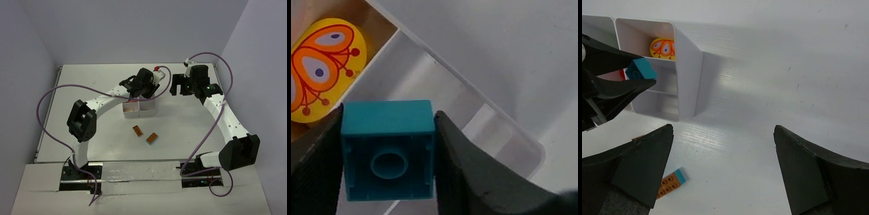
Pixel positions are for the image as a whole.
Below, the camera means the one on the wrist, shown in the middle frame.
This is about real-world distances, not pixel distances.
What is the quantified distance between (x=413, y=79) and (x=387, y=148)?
0.147 metres

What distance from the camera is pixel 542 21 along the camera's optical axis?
0.886 ft

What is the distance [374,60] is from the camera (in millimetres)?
165

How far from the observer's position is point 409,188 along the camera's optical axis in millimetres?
144

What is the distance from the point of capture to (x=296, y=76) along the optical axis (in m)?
0.212

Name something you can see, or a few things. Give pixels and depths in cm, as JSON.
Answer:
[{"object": "orange butterfly", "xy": [318, 70], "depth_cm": 21.1}, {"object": "teal lego", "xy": [388, 149], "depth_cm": 13.3}]

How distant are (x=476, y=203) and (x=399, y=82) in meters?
0.211

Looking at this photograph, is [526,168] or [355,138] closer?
[355,138]

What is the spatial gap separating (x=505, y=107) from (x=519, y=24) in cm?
5.8

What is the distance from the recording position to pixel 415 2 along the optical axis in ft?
0.886

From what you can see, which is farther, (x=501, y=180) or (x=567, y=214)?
(x=501, y=180)

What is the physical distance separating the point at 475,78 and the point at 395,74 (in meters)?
0.055

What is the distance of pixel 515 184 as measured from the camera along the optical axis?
83 mm

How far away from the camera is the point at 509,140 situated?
27.9cm

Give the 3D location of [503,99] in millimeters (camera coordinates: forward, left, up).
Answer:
(279, -47, 6)

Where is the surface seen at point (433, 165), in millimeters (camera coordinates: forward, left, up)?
(138, 0, -20)

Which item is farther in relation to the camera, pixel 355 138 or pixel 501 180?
pixel 355 138

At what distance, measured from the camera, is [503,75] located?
27.6 centimetres
